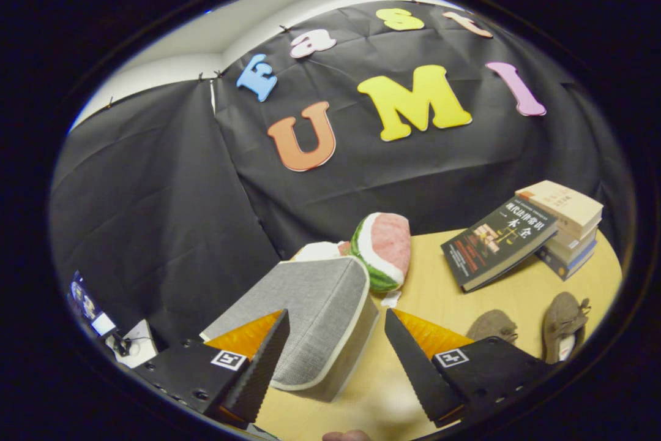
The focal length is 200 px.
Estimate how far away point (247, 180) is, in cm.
93.3
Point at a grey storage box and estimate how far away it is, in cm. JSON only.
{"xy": [313, 318], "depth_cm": 21.9}
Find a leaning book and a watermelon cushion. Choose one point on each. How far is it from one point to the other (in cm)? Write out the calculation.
Leaning book: at (496, 242), depth ≈ 34.2 cm
Watermelon cushion: at (383, 248), depth ≈ 43.8 cm
Gap in the image plane ≈ 25.6 cm
Depth gap = 43.8 - 34.2 = 9.6 cm
Distance = √(gap in the image plane² + depth gap²) = √(25.6² + 9.6²) = 27.3 cm
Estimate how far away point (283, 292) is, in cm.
30.2
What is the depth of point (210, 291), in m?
0.750
